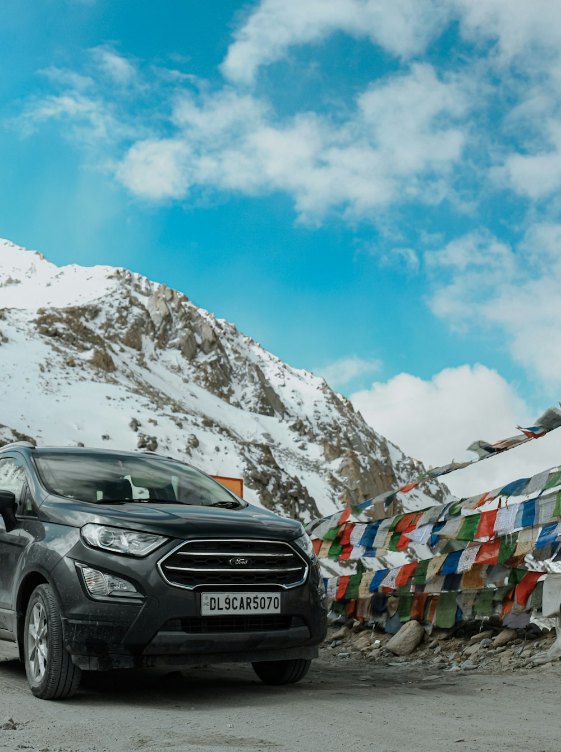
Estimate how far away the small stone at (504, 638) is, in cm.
684.8
